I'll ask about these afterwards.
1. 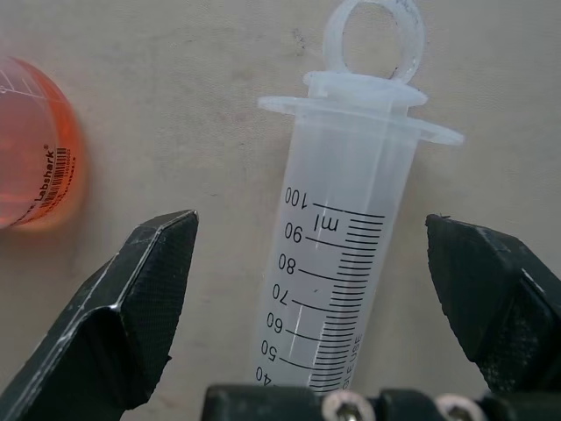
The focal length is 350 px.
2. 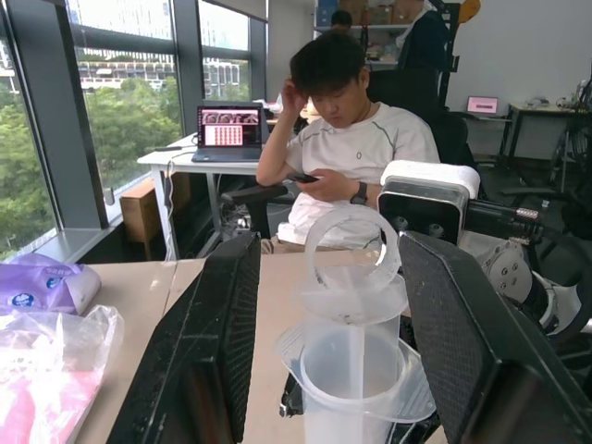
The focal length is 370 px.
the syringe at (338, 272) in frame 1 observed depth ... 10.2 centimeters
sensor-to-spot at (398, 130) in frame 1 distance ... 9.8 centimeters
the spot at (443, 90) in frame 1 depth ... 12.0 centimeters
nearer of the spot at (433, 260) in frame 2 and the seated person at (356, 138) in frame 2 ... the spot at (433, 260) in frame 2
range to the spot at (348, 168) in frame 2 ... 105.9 centimeters
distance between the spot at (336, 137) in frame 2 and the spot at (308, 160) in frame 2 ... 11.7 centimeters
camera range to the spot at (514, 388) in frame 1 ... 6.4 centimeters
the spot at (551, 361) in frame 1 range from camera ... 5.9 centimeters
